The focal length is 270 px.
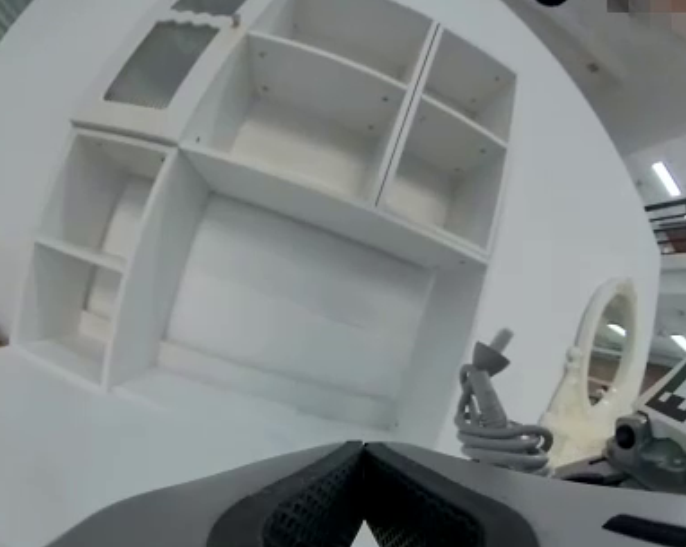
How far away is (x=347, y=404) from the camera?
69.2cm

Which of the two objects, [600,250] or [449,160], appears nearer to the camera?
[449,160]

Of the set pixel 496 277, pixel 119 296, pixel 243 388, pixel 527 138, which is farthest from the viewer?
pixel 527 138

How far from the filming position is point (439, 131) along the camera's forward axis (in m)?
0.641

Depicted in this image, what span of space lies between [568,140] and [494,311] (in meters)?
0.938

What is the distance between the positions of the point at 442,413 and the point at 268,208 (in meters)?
0.665

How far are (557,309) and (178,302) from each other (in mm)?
1298

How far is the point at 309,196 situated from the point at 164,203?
0.284 metres

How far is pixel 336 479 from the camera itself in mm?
75

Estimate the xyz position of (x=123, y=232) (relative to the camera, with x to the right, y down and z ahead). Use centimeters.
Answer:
(-59.9, -12.9, 63.8)

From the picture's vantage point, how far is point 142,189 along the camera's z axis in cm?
65.6

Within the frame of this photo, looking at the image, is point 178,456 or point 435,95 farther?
point 435,95

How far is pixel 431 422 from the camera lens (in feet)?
1.779

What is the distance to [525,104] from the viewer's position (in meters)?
0.942

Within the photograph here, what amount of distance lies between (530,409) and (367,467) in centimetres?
112.3

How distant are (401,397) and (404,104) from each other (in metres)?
0.743

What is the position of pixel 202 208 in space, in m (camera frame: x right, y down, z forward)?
(-0.363, -0.174, 0.665)

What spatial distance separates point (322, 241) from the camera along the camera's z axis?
737mm

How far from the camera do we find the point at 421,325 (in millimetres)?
755

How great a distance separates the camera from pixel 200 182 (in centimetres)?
59.7

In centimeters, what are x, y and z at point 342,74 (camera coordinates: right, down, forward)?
(-0.5, -45.8, 56.4)

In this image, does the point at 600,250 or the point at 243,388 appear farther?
the point at 600,250

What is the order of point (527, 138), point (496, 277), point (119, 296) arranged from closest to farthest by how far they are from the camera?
point (119, 296) < point (496, 277) < point (527, 138)
